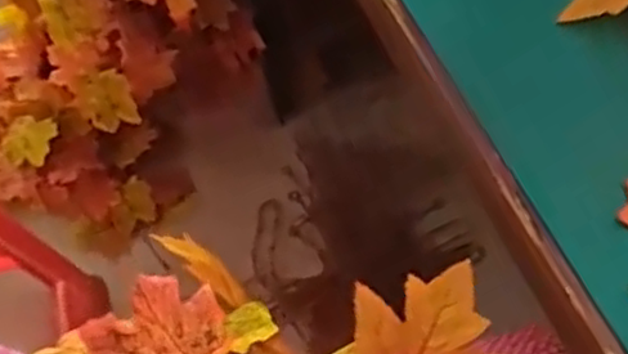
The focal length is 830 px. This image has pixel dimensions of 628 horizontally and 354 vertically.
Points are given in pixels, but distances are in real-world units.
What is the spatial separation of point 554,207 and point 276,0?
2.741ft

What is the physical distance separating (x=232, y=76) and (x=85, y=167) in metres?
0.275

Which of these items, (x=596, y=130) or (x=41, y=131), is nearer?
(x=596, y=130)

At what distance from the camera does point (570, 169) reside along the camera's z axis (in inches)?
15.79

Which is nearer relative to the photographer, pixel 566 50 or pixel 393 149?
pixel 566 50

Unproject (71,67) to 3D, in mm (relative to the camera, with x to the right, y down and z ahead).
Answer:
(-303, -138, 1060)

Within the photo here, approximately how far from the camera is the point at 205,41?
4.308 ft

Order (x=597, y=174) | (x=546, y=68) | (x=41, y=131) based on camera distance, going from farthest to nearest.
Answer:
(x=41, y=131) > (x=546, y=68) > (x=597, y=174)

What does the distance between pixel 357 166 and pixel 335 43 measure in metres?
0.196

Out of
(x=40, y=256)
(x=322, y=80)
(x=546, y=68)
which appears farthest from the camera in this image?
(x=322, y=80)

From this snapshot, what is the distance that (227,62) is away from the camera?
4.392 ft

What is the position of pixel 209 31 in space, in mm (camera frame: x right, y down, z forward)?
(-160, -223, 1275)

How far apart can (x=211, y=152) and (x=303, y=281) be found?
0.273 meters

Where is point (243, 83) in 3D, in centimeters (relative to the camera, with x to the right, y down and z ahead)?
(-11.3, -15.2, 134.6)

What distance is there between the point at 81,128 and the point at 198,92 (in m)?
0.196

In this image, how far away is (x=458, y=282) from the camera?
0.416 meters

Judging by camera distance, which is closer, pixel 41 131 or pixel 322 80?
pixel 41 131

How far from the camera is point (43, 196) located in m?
1.236

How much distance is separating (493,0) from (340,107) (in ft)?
2.661

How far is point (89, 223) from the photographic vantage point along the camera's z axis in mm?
1277

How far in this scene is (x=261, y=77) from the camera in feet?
4.334

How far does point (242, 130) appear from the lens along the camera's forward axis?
4.398ft

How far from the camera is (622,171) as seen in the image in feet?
1.278
